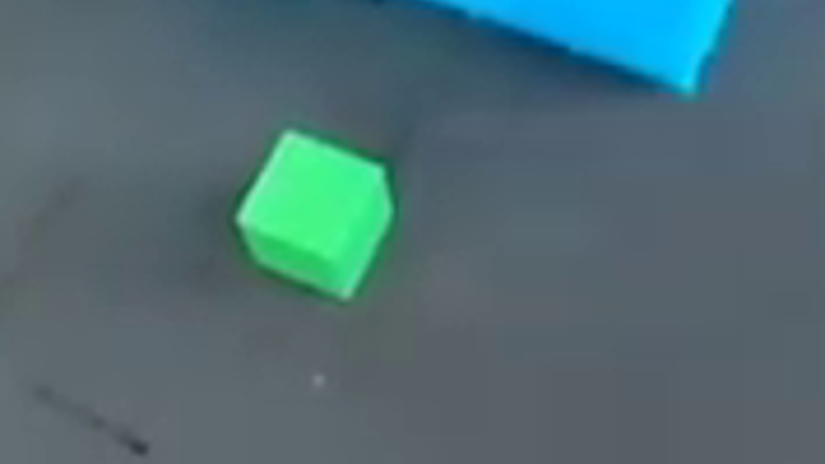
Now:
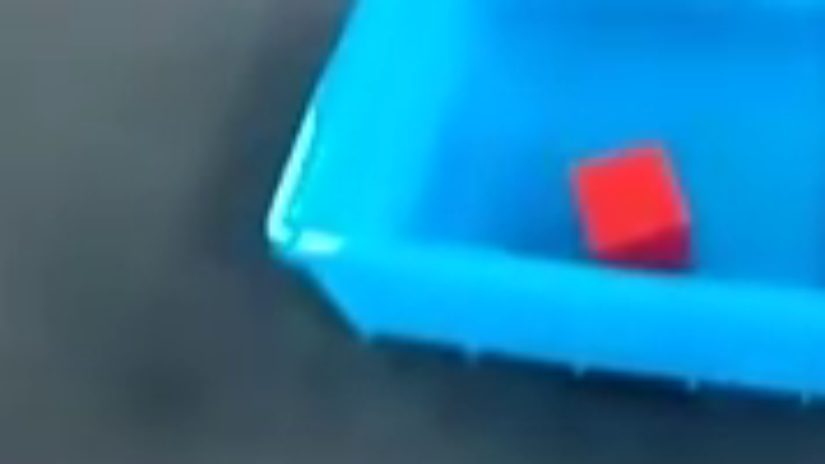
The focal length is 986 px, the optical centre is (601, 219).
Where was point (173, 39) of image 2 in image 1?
out of view
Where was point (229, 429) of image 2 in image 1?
out of view
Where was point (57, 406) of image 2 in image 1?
out of view
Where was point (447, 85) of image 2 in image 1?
out of view
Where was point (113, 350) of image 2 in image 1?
out of view
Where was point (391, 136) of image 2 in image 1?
out of view
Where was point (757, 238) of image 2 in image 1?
out of view
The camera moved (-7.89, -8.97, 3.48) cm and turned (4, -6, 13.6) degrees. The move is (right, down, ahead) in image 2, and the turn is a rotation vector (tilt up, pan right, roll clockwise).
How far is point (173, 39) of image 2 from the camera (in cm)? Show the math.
Same point in image 1: out of view, so can't triangulate
Estimated depth ≈ 40.3 cm
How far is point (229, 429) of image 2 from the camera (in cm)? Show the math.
Same point in image 1: out of view, so can't triangulate
Estimated depth ≈ 30.7 cm
